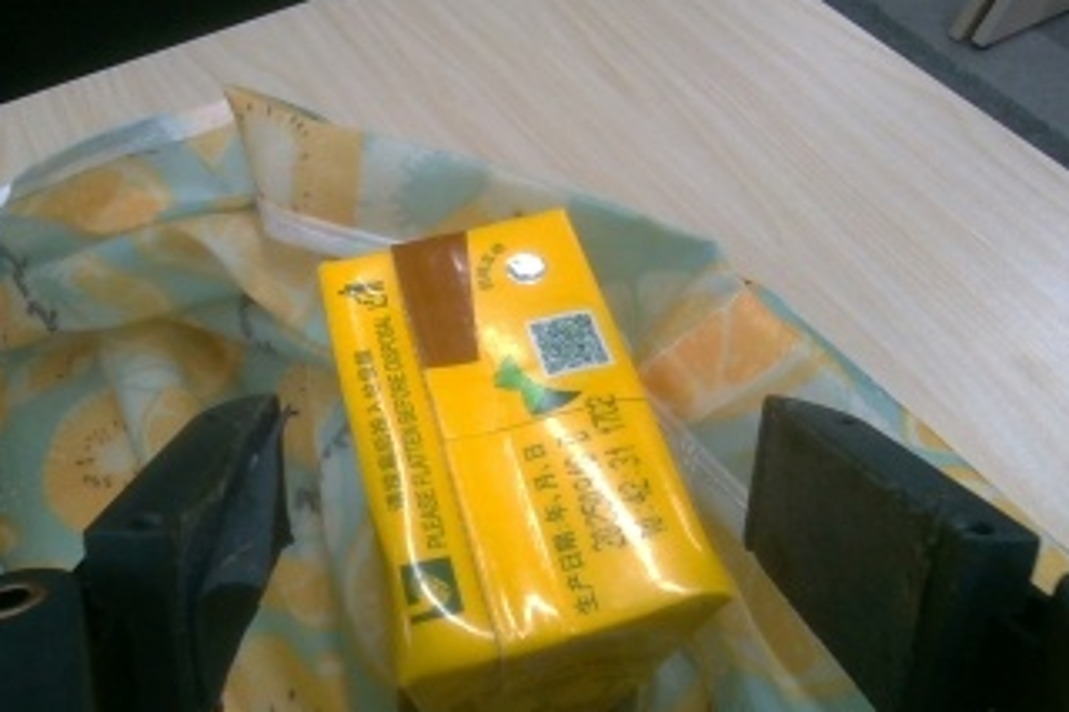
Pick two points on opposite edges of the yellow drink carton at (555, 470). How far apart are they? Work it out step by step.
Actual span ~ 3.7 cm
Opposite edges: (371, 511), (661, 447)
Span in pixels = sqrt((661 - 371)**2 + (511 - 447)**2) = 297 px
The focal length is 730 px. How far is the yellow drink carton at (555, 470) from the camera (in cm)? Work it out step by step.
Depth = focal length * actual span / span in pixels = 730 * 3.7 / 297 = 9.1 cm
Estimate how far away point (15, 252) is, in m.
0.19
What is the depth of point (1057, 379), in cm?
22.0
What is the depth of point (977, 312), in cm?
23.3
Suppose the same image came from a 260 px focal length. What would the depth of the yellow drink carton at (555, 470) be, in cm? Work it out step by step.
Depth = focal length * actual span / span in pixels = 260 * 3.7 / 297 = 3.2 cm
